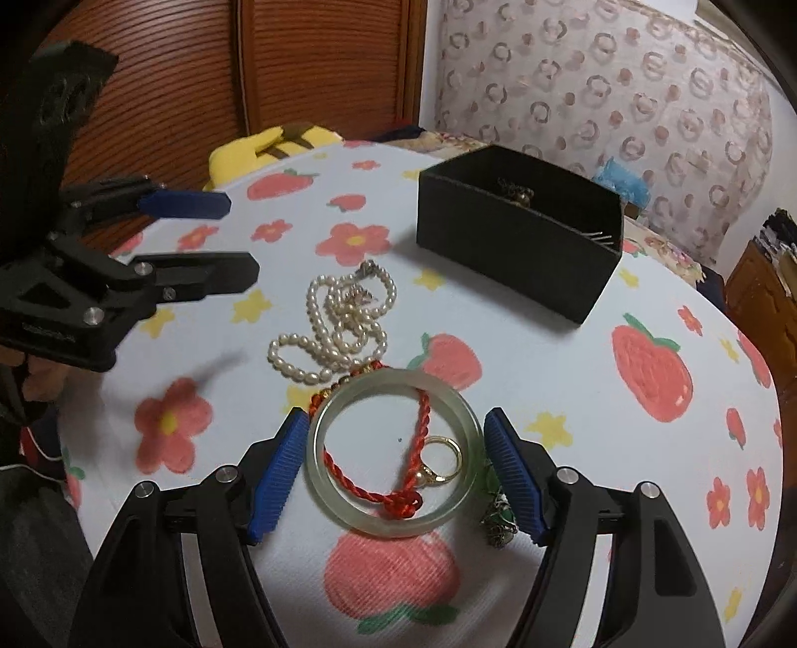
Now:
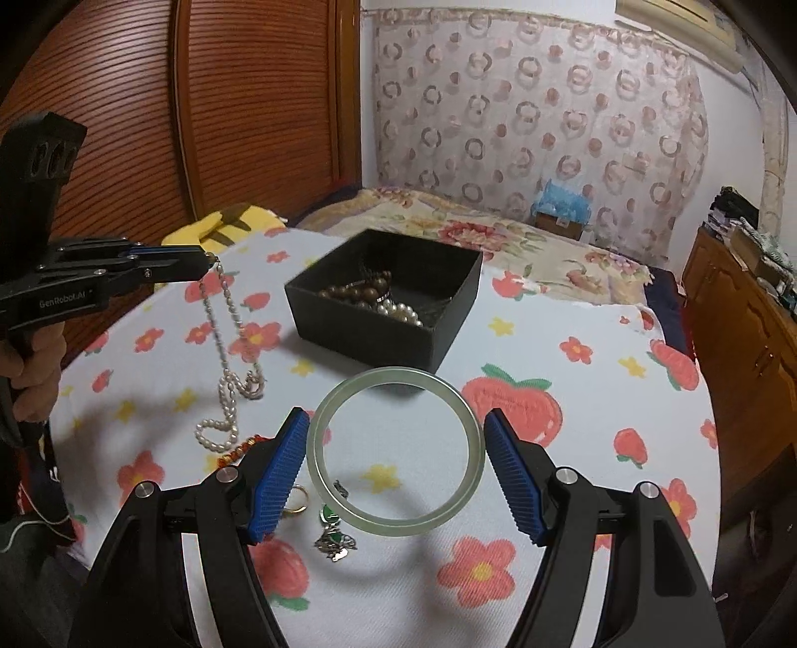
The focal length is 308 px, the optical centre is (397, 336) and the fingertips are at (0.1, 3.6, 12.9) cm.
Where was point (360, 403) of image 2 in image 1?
[510, 330]
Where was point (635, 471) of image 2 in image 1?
[739, 451]
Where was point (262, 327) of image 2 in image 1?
[362, 229]
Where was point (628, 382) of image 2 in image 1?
[728, 364]
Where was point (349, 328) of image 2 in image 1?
[508, 235]
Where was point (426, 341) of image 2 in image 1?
[610, 264]
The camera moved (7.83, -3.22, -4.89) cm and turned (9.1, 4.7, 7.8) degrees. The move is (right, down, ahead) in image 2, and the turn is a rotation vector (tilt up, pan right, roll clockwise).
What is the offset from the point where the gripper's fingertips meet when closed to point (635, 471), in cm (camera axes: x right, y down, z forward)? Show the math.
Same point in image 1: (739, 451)
Lens distortion: too large to triangulate
Depth ~ 15.8 cm
Right of the camera ~ 17.5 cm
Down from the camera ~ 9.9 cm
From the fingertips = (right, down, depth) - fingertips = (17.5, 9.9, 15.8) - (0.1, 3.6, 12.9) = (17.4, 6.3, 2.9) cm
Would the fingertips close on that exact spot? no
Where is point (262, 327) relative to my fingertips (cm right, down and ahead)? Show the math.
Same point in image 1: (362, 229)
Lens distortion: too large to triangulate
Depth ~ 28.4 cm
Right of the camera ~ -13.4 cm
Down from the camera ~ -0.9 cm
From the fingertips = (right, down, depth) - fingertips = (-13.4, -0.9, 28.4) - (0.1, 3.6, 12.9) = (-13.5, -4.5, 15.5) cm
Would the fingertips close on that exact spot? no
